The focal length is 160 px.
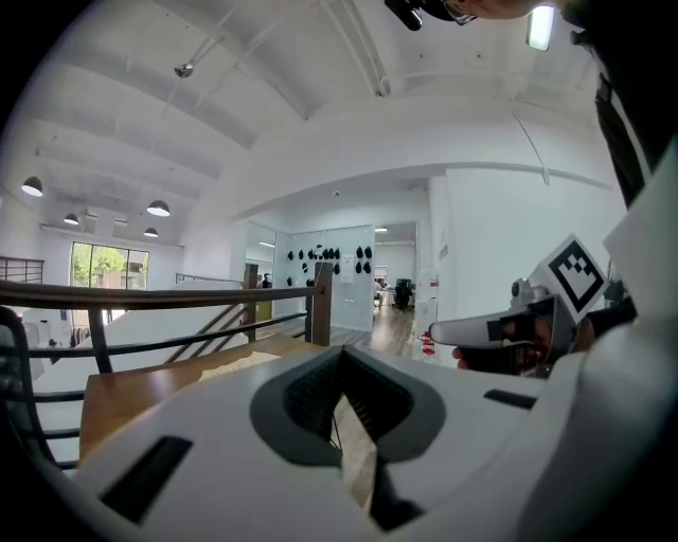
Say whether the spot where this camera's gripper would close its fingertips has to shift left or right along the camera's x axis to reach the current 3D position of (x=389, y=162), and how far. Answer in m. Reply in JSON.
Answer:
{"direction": "right", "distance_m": 0.478}

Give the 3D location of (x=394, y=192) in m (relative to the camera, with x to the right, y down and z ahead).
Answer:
(1.216, -1.755, 3.240)

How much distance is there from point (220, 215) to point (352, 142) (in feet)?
9.404

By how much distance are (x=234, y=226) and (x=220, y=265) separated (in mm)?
868

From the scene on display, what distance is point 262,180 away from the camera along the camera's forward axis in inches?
86.62

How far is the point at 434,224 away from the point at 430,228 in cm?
63.5

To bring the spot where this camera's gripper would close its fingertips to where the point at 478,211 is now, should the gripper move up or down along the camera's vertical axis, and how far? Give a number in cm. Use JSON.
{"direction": "up", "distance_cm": 54.1}

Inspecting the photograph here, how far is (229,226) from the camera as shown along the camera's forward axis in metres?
2.821

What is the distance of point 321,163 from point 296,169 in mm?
404

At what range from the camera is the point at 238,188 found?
2516 mm

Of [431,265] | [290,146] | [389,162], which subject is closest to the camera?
[389,162]

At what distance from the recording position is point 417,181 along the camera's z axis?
113.95 inches

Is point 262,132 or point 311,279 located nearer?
point 262,132

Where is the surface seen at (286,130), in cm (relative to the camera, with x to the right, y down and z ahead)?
(-89.9, -238.0, 211.8)

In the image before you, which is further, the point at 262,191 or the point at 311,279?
the point at 311,279

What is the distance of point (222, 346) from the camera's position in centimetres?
185.4

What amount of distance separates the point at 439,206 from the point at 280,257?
386.6cm

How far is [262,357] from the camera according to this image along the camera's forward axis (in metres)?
0.626

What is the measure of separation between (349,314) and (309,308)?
2.227 metres

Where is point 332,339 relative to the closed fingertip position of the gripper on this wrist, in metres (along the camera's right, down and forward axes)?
(-0.149, 1.210, 2.703)

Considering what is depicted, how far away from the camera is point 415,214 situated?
3.046 meters

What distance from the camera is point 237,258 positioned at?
303.3 centimetres

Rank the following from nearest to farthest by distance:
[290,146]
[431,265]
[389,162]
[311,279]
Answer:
[389,162]
[290,146]
[431,265]
[311,279]

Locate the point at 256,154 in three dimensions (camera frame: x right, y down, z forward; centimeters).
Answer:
(-155.1, -219.8, 240.6)

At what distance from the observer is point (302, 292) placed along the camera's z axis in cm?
132.7

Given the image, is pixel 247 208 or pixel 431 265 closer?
pixel 247 208

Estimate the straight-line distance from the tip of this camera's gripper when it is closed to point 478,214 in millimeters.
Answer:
1522
